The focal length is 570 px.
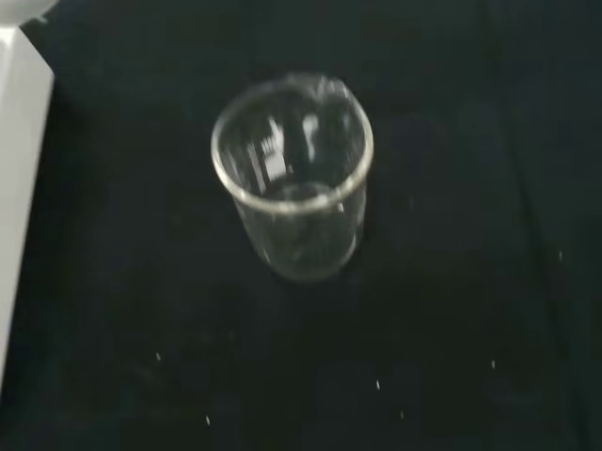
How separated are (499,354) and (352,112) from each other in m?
0.14

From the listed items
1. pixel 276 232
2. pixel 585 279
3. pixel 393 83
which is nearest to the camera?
pixel 276 232

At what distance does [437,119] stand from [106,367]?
0.785 feet

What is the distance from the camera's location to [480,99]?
14.21 inches

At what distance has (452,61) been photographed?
375mm

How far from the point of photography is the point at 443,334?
0.30m

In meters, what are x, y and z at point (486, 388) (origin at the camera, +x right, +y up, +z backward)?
(0.091, -0.081, -0.287)

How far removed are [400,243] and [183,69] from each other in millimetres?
189

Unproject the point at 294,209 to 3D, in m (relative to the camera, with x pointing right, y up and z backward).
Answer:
(-0.004, 0.007, -0.235)

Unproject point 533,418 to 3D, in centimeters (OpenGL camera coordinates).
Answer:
(11.1, -9.3, -28.0)

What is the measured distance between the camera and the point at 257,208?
0.781ft

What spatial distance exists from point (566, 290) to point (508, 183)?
6.9cm

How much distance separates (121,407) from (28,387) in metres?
0.05

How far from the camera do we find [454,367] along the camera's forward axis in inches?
11.52

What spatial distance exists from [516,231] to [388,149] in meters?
0.09

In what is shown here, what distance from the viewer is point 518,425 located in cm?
27.9

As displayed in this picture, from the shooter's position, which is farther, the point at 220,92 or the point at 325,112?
the point at 220,92

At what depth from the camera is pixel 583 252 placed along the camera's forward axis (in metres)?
0.31

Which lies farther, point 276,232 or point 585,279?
point 585,279

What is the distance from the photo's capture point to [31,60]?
35.5cm

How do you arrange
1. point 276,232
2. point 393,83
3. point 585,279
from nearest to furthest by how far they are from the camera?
point 276,232
point 585,279
point 393,83

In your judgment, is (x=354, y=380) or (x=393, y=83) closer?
(x=354, y=380)

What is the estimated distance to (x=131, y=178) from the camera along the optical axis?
35.4cm
